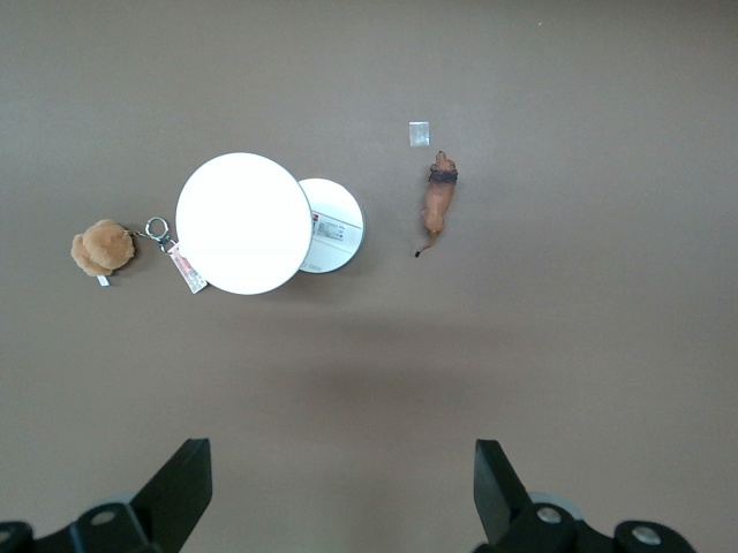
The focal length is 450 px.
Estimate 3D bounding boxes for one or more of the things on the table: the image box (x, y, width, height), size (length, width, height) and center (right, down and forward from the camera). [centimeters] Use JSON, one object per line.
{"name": "brown plush keychain", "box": [415, 151, 43, 107], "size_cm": [11.9, 3.1, 7.3], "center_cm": [8.0, -8.2, 54.0]}
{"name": "brown plush keychain", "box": [70, 220, 65, 66], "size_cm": [7.7, 6.5, 4.1], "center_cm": [-34.8, -3.7, 59.3]}

